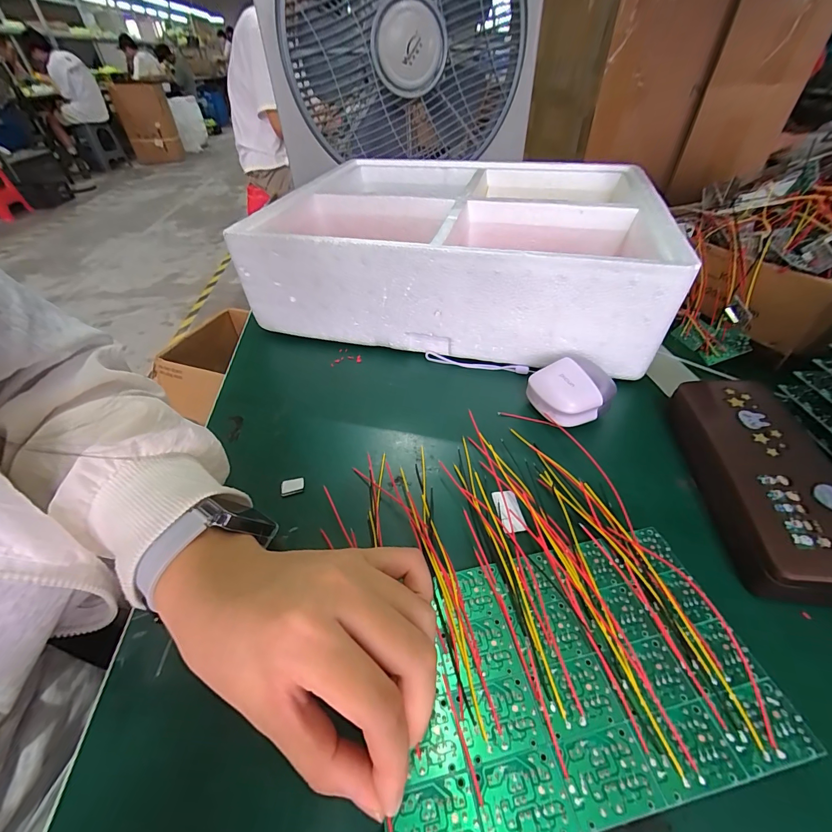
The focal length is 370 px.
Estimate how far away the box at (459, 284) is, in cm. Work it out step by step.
Endpoints: (229, 227), (690, 290)
True size: about 54.3 cm
Apparent size = sqrt((690 - 229)^2 + (290 - 227)^2) = 465 px
Distance = focal length * true size / apparent size = 370 * 54.3 / 465 = 43.2 cm
